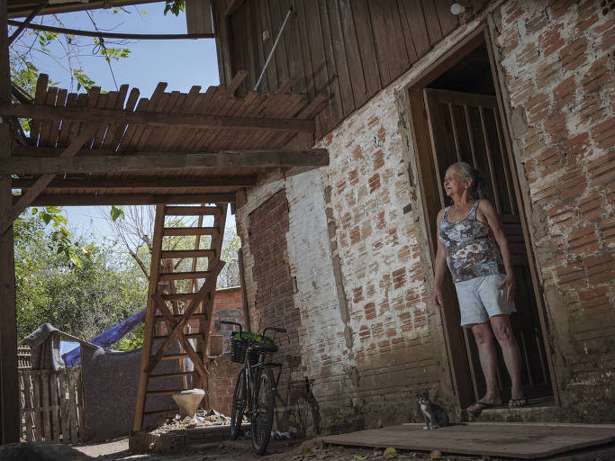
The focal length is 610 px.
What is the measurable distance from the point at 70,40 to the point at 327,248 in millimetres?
5426

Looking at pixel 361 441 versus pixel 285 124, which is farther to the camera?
pixel 285 124

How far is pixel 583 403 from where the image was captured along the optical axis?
167 inches

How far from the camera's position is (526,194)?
4.71m

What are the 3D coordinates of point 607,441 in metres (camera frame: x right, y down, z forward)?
(1.67, 1.18, 3.42)

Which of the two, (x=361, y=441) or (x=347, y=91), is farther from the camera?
(x=347, y=91)

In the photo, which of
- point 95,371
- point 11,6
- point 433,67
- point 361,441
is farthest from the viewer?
point 95,371

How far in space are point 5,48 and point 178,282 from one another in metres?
26.8

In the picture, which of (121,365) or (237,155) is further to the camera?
(121,365)

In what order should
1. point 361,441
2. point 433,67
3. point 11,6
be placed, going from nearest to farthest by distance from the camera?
point 361,441 → point 433,67 → point 11,6

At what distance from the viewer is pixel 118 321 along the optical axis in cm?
3695

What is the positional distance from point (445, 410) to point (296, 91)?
4.68 meters

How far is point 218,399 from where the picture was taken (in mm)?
14478

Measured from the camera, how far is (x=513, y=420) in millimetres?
4835

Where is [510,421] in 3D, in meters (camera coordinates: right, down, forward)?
(1.61, 1.52, 4.87)

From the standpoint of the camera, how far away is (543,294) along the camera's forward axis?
15.1 feet

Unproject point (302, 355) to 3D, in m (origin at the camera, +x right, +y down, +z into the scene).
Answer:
(-0.07, 1.64, 8.06)

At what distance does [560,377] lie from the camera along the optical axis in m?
4.43

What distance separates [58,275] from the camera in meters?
35.5

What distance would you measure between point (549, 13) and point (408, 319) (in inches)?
120

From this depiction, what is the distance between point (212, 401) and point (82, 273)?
24.3 meters

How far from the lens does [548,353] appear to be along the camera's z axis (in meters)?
4.52

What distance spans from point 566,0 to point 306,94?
3985 millimetres
